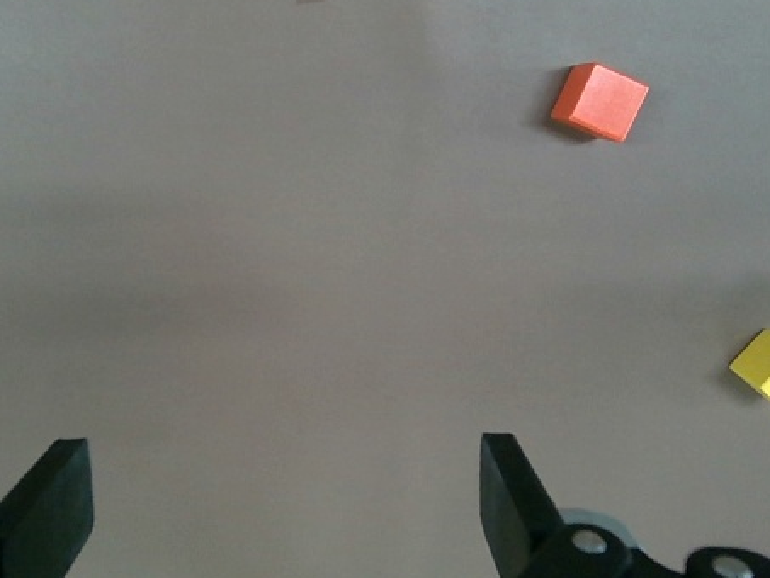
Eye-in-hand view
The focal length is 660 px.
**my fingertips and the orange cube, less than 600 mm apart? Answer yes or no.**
Yes.

